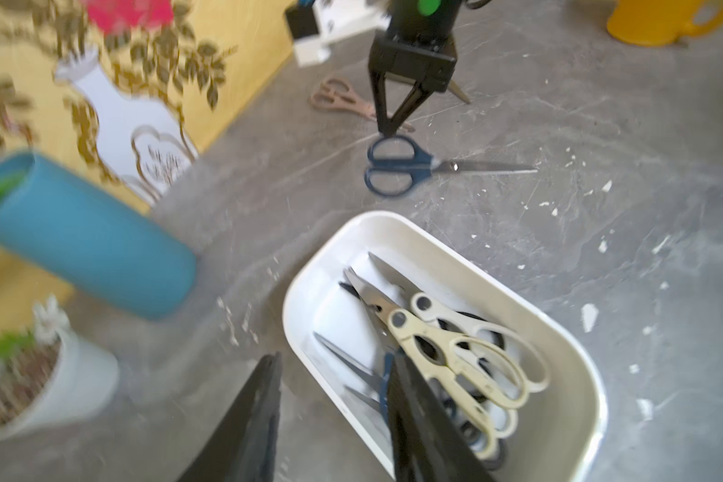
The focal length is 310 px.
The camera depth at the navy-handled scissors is 0.414 m.
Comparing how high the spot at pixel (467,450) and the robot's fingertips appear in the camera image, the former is lower.
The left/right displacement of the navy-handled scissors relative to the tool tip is 0.122 m right.
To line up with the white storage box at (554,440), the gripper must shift right.
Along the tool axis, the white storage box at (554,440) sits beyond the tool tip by 0.067 m.
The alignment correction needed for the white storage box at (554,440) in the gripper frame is 0.170 m right and 0.170 m down.
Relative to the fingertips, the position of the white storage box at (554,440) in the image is lower.
